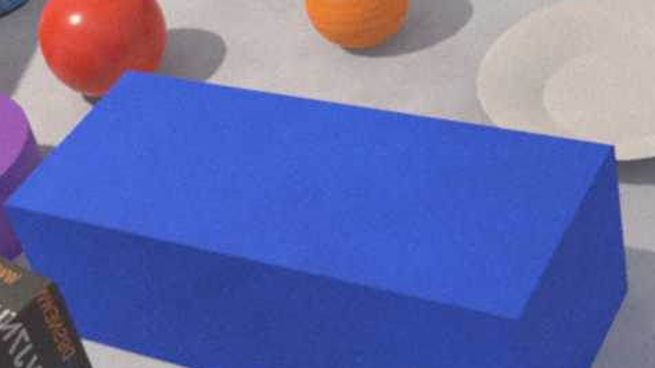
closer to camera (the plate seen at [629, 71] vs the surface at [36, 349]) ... surface at [36, 349]
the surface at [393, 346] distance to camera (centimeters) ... 57.5
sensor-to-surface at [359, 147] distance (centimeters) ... 62.5
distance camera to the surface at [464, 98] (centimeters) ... 77.9
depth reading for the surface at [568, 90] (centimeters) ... 76.0
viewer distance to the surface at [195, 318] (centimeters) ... 63.1
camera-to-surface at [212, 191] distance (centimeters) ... 62.1
